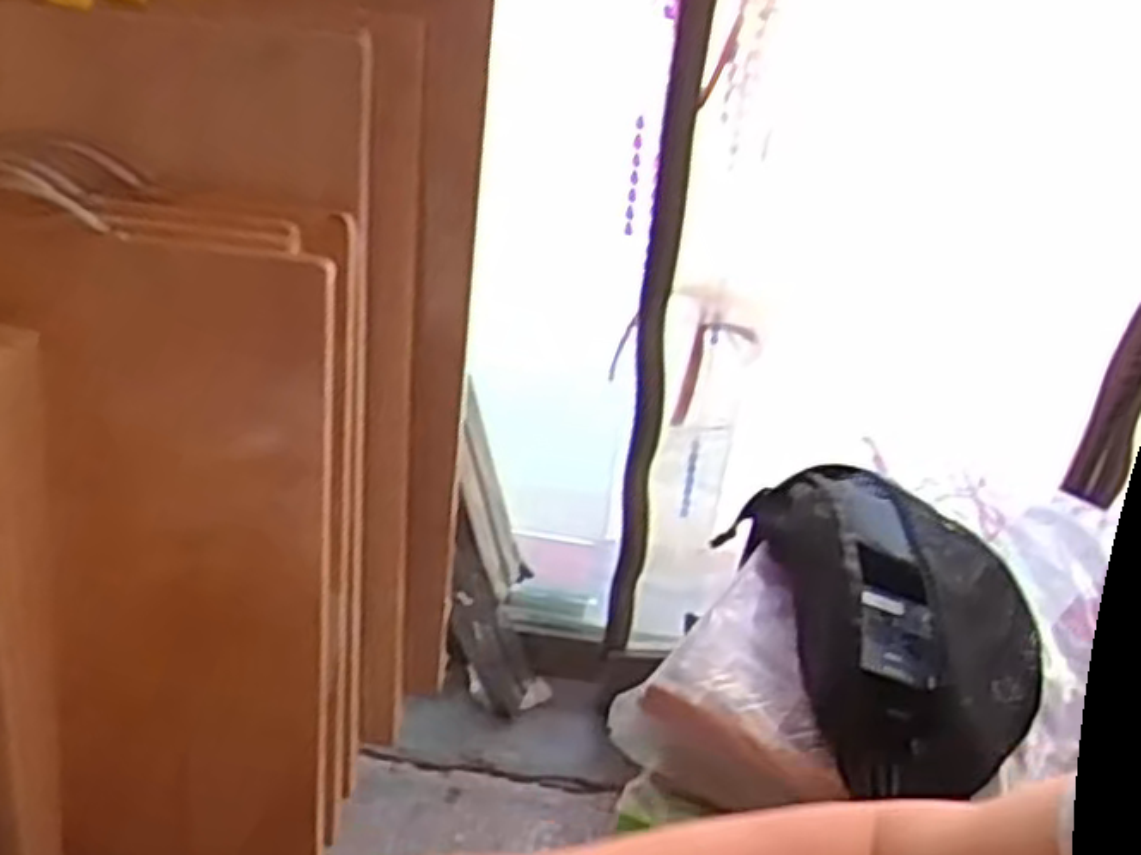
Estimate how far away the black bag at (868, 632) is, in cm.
72.9
